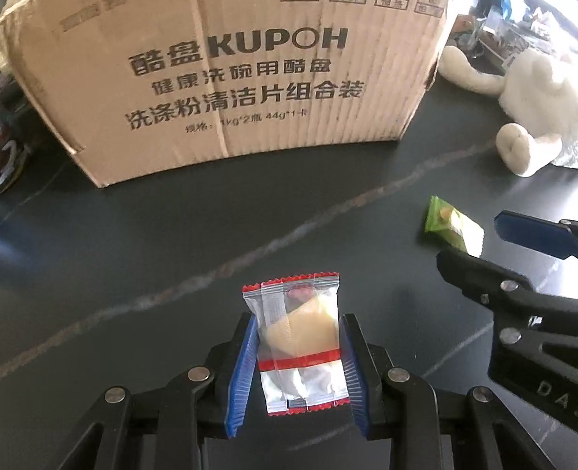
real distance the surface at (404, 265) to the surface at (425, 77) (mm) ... 117
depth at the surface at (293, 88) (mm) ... 143
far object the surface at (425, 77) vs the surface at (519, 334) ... surface at (425, 77)
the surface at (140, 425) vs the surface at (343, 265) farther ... surface at (343, 265)
